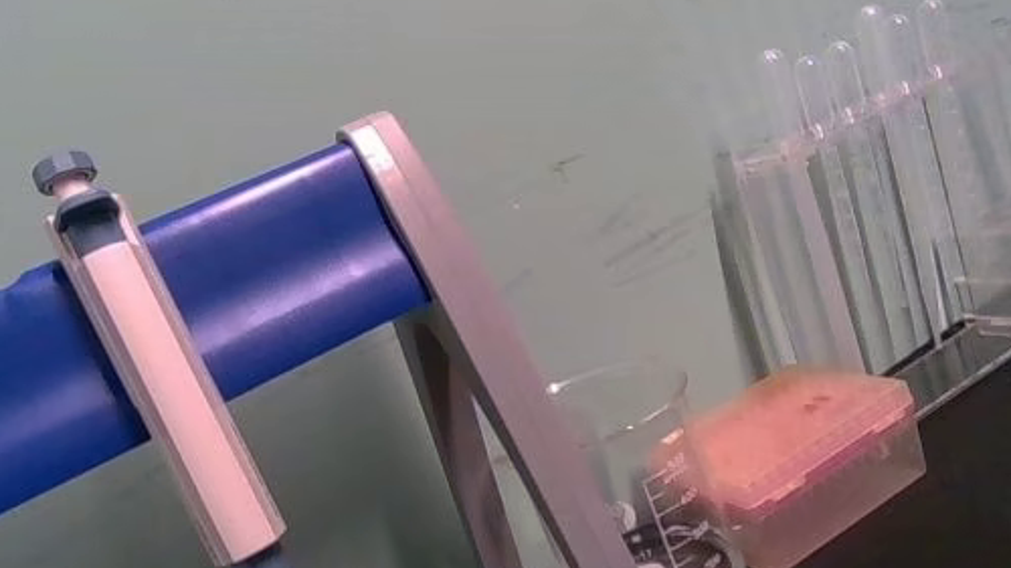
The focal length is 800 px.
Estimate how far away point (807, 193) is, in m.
0.508
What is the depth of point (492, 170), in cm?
45.7
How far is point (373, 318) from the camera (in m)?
0.290
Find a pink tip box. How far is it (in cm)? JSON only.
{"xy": [797, 455], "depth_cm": 40.0}
